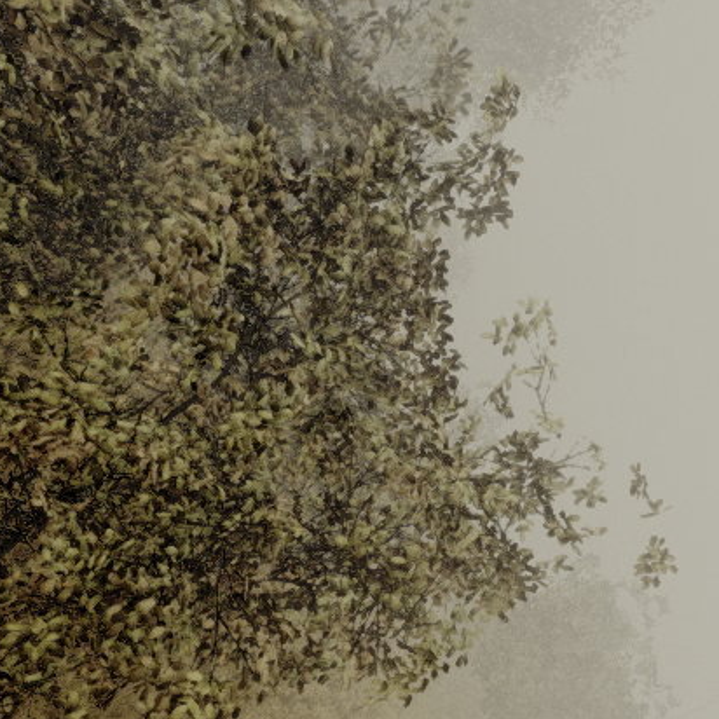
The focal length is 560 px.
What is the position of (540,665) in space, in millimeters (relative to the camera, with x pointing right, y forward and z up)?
(5650, 16363, -9581)

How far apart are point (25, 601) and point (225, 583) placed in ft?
4.39

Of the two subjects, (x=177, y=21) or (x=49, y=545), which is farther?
(x=177, y=21)

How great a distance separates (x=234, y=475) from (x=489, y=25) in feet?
48.4

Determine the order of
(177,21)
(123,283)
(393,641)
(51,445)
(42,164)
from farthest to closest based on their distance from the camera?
(393,641) > (123,283) > (177,21) > (42,164) > (51,445)

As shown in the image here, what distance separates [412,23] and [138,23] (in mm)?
17323

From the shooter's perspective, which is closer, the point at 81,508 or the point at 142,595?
the point at 142,595

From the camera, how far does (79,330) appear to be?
13.7ft

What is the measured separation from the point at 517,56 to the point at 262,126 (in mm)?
17278

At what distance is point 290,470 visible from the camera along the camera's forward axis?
522 cm

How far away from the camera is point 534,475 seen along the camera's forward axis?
465 cm

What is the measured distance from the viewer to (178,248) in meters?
3.23

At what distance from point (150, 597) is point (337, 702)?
836 cm

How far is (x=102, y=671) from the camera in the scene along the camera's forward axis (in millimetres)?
3817

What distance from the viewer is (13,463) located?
12.4 ft

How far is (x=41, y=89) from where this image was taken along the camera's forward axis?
458cm

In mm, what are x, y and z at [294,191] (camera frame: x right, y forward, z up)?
(-457, 4199, 1201)

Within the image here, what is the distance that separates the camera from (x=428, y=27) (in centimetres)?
749

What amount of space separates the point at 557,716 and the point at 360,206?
1868 centimetres

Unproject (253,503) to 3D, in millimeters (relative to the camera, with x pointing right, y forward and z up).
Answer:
(-847, 4544, -1188)

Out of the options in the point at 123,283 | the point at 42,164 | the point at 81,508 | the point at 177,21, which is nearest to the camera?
the point at 81,508

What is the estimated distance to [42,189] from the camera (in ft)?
16.2

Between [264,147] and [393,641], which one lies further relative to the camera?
[393,641]
